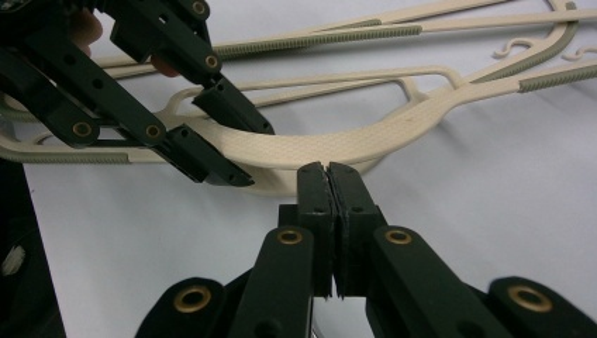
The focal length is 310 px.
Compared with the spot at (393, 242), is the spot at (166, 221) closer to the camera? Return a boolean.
False
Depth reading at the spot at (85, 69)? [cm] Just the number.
10
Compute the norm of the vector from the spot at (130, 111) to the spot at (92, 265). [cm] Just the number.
9
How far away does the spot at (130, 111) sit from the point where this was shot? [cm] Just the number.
11
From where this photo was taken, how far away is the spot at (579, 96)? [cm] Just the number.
18
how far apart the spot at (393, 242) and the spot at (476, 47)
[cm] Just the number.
20
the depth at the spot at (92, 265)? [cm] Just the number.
15
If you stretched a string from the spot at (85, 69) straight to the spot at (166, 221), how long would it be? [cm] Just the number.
8
